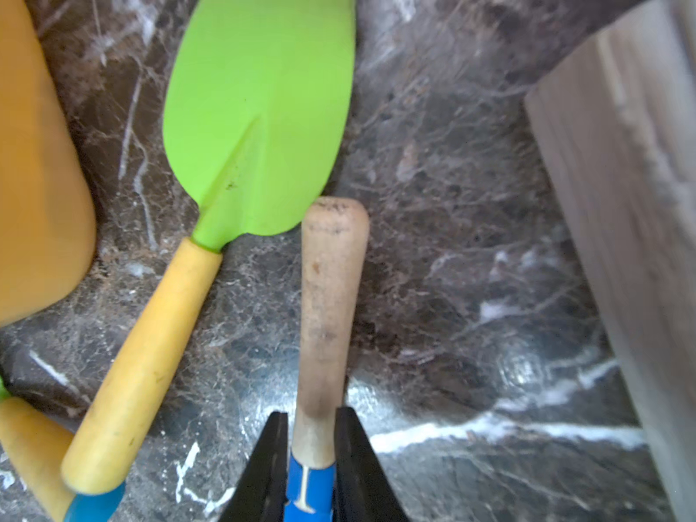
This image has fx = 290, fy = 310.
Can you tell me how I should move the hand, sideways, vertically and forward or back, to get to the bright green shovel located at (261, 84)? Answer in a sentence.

Move 0.017 m to the left, 0.094 m up and 0.059 m forward.

